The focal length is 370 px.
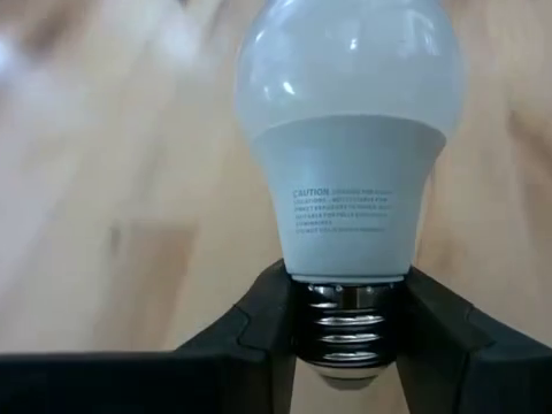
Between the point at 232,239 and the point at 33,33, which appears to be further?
the point at 33,33

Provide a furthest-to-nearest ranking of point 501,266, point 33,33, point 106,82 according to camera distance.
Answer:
1. point 33,33
2. point 106,82
3. point 501,266

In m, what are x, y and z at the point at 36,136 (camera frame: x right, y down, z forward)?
(-0.153, -0.045, 0.251)

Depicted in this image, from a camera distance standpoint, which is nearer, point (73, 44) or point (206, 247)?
point (206, 247)

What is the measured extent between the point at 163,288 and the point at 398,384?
0.341 ft

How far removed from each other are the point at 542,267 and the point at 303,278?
0.10m

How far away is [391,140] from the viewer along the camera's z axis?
7.8cm

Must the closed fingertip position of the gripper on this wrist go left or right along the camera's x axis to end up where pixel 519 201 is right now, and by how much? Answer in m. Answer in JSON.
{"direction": "right", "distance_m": 0.080}

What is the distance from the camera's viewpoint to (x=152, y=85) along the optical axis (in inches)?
9.87

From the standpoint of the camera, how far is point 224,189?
189 millimetres

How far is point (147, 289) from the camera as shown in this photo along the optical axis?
0.17m

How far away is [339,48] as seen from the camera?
0.07 metres

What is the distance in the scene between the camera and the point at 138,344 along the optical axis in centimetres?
15.6

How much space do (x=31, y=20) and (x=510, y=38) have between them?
15.20 inches

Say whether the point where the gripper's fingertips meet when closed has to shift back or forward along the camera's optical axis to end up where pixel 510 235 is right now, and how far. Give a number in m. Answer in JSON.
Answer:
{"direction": "forward", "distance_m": 0.030}

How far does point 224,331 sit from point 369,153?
0.05m

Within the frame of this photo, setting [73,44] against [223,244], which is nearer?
[223,244]

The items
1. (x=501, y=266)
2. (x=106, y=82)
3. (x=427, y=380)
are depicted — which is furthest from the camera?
(x=106, y=82)

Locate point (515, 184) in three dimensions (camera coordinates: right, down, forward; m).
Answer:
(0.101, -0.010, 0.149)

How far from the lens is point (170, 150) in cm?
21.4

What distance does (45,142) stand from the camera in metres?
0.25

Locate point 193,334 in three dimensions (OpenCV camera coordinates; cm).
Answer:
(-3.3, 5.1, 15.2)

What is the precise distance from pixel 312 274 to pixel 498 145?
0.13m

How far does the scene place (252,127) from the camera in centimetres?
8.9

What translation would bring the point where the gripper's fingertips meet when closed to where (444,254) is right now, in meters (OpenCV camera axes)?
(0.047, -0.001, 0.033)

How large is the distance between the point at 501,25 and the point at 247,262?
0.642ft

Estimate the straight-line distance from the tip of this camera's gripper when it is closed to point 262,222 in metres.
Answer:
0.07
